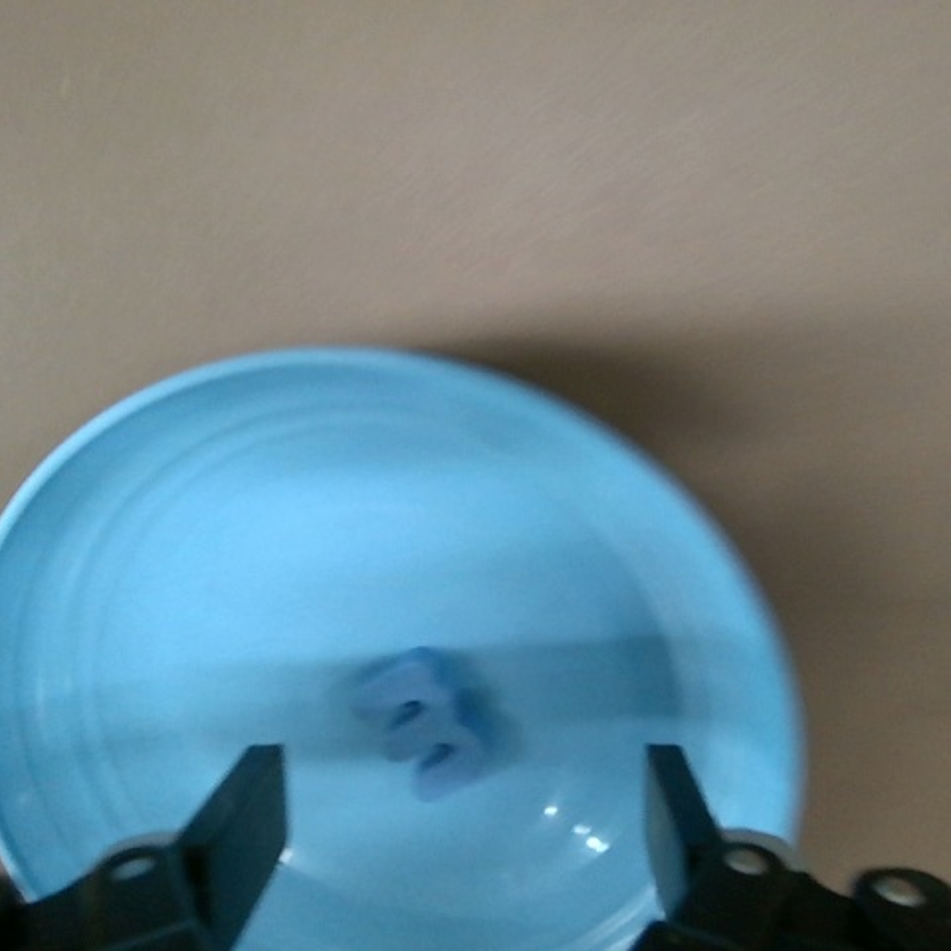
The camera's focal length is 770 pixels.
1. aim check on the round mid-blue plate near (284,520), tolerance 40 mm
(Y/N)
N
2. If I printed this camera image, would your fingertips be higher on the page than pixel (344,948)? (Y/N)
Y.
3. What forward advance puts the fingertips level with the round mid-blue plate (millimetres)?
Close to 25 mm.
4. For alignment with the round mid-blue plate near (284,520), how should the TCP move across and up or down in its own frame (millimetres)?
You'd move 45 mm to the left and 52 mm up.
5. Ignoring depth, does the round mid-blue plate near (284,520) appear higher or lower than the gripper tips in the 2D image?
In the 2D image, the round mid-blue plate near (284,520) appears higher than the gripper tips.
